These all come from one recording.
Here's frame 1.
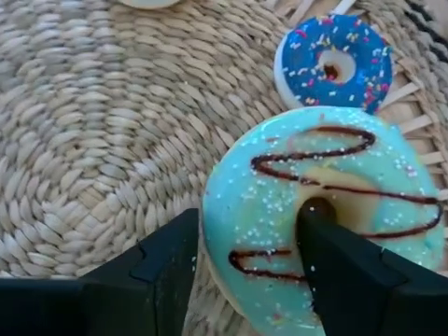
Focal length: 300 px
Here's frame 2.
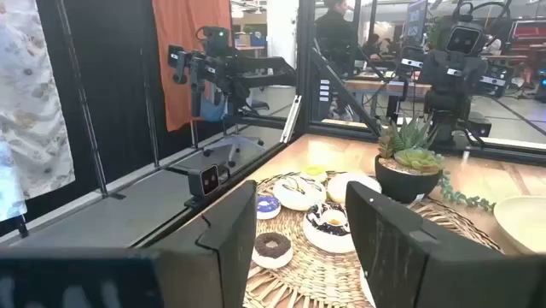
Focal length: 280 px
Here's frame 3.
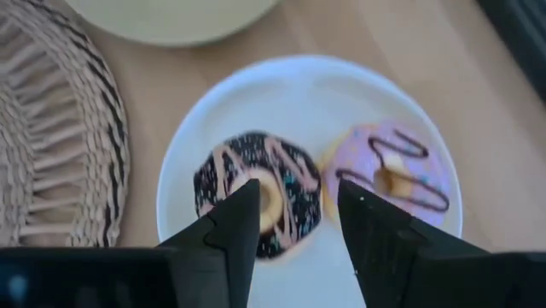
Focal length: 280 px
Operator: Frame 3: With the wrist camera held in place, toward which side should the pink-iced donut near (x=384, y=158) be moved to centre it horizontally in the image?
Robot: Left.
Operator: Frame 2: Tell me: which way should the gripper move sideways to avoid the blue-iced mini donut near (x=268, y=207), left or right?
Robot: Right.
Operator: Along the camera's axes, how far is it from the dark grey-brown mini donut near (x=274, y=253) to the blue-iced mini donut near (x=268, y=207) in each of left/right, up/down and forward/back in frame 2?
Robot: 0.3 inches to the left, 1.3 inches up, 3.7 inches forward.
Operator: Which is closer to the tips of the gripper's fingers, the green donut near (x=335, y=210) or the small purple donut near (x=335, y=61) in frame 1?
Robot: The green donut.
